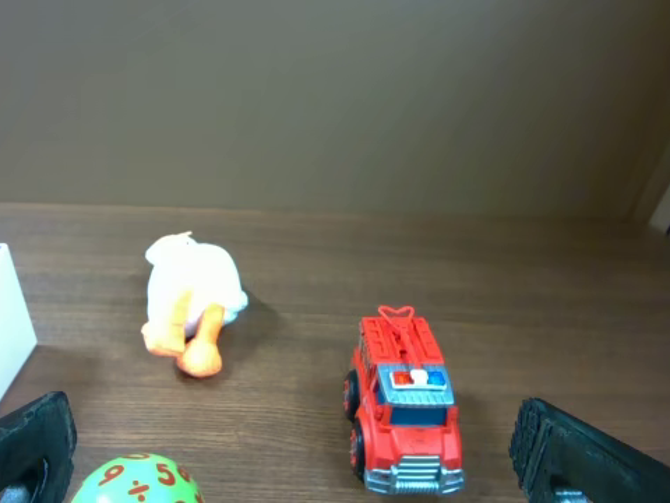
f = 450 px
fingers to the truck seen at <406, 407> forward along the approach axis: 4.5 in
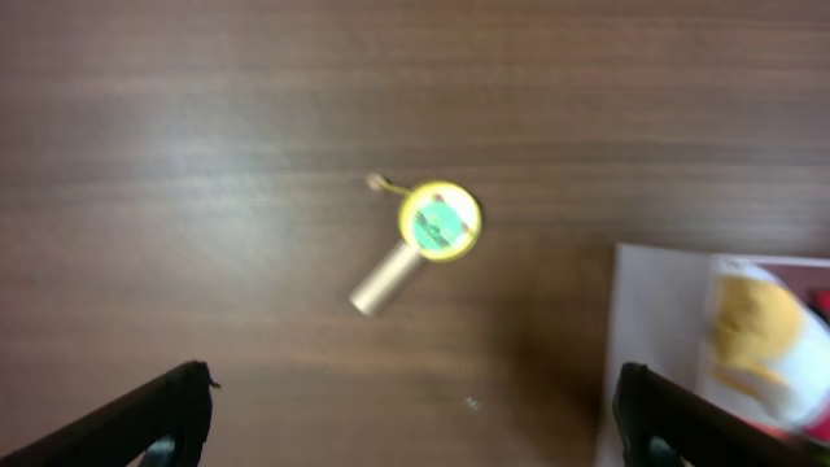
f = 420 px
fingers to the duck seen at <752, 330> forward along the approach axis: 3.2 in
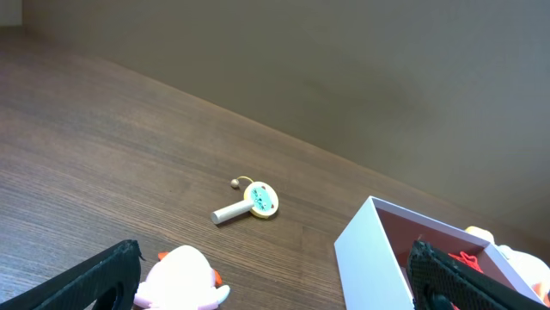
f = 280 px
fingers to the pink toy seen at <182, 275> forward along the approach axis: 3.1 in
